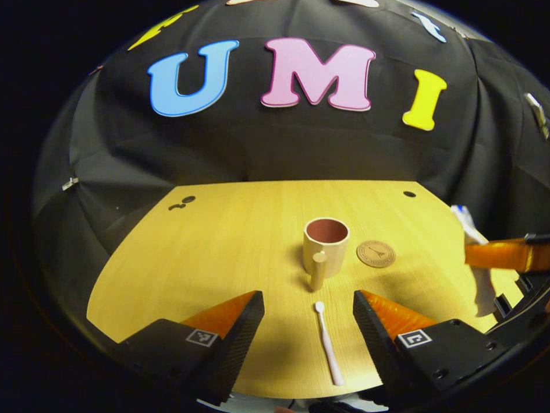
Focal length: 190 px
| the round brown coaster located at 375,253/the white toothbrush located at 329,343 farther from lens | the round brown coaster |
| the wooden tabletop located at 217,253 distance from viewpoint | 38.7 cm |
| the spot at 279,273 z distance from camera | 33.2 cm |
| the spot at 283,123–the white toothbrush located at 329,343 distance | 64.2 cm |
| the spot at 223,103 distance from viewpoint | 50.0 cm |
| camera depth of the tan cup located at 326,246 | 26.0 cm |
